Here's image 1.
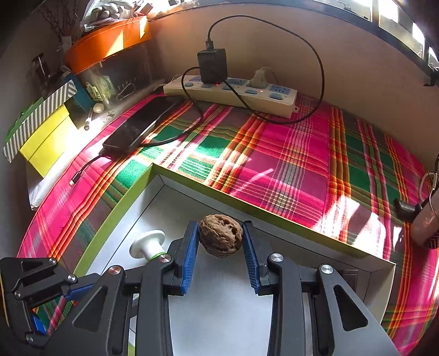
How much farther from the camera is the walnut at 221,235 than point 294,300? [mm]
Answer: Approximately 51 mm.
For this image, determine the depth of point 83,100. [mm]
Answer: Approximately 330 mm.
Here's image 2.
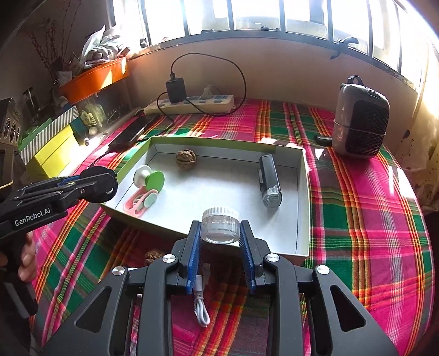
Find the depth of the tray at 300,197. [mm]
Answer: Approximately 182 mm.
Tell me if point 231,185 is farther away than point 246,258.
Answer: Yes.
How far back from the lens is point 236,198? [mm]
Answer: Approximately 204 mm.
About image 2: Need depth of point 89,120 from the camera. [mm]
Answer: Approximately 427 mm.
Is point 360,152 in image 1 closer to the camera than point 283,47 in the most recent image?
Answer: Yes.
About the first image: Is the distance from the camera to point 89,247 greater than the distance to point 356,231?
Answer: No.
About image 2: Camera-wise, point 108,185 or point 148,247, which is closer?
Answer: Point 108,185.
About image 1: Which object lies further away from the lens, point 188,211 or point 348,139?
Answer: Point 348,139.
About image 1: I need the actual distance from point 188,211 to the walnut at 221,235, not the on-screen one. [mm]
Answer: Approximately 63 mm.
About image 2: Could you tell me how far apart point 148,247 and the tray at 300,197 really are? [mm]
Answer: Approximately 185 mm.
